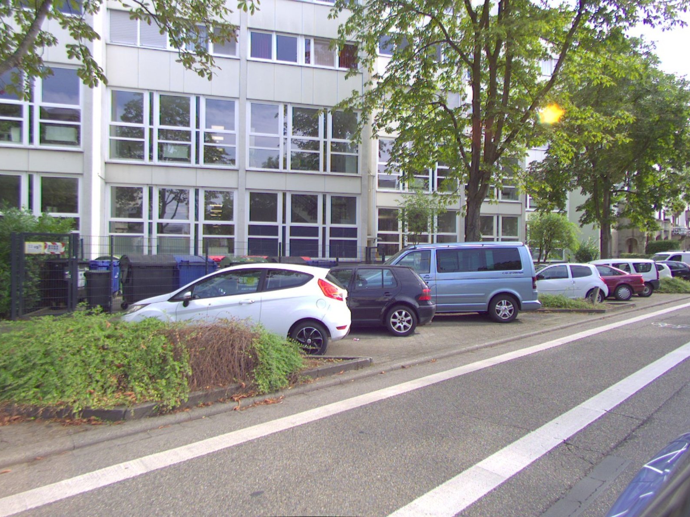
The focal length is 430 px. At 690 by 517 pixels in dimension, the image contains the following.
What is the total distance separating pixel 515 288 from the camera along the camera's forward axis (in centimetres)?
1083

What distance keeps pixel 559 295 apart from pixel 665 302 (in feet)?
18.7

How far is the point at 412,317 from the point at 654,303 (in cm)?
1141

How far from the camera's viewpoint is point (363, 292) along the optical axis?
8.87m

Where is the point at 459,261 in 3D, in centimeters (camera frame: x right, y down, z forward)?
(282, 7, 1087)

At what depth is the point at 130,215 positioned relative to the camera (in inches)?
761

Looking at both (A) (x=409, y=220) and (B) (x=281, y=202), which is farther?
(A) (x=409, y=220)

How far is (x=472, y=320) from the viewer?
1090 centimetres

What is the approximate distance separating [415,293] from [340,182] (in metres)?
11.1

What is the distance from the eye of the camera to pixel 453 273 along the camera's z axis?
10894 mm

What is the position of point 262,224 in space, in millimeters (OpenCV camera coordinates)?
(-3522, -1399, 18081)

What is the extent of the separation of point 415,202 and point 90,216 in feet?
53.4

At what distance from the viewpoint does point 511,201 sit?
2813 cm

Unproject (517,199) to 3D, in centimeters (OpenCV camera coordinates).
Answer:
(1103, -369, 2837)

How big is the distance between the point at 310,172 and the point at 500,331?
11.8 m

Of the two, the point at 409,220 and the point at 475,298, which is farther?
the point at 409,220

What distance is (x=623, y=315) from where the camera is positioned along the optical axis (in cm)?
1238

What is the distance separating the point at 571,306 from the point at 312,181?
10774 mm

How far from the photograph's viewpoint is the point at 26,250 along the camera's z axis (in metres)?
8.95

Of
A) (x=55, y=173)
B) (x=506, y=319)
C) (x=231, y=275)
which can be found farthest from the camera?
(x=55, y=173)

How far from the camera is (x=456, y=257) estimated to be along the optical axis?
1086 centimetres

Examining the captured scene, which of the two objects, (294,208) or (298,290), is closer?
(298,290)

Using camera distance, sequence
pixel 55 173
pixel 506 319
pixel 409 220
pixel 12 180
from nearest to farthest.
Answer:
pixel 506 319 < pixel 55 173 < pixel 12 180 < pixel 409 220
